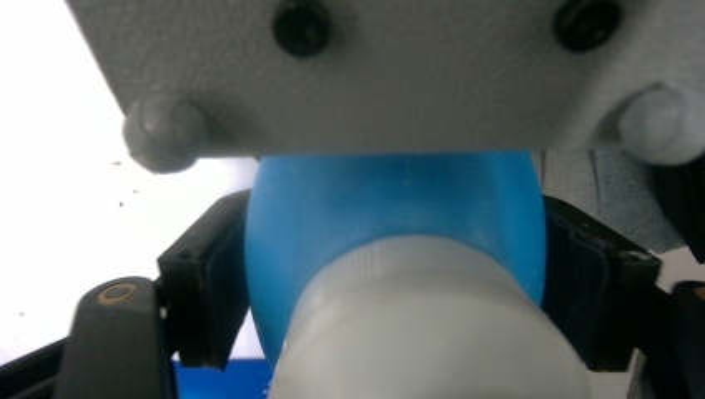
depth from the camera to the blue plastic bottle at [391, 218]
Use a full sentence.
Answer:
The blue plastic bottle at [391, 218] sits 0.064 meters from the camera.
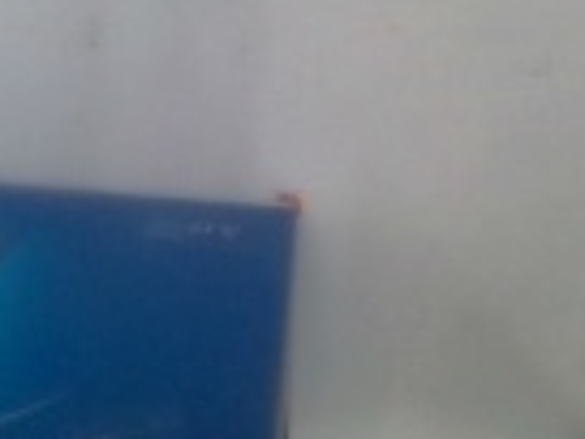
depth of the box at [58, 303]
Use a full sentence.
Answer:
The box at [58, 303] sits 0.272 meters from the camera.
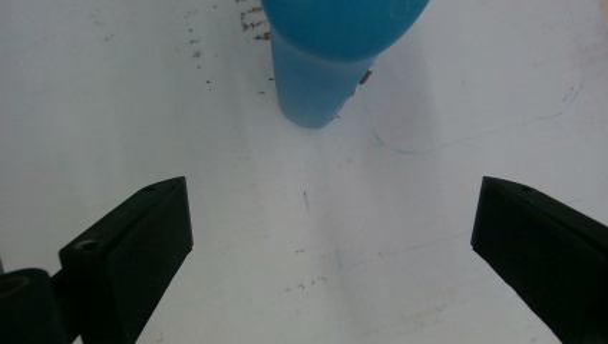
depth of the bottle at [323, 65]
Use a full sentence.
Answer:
The bottle at [323, 65] sits 0.093 meters from the camera.
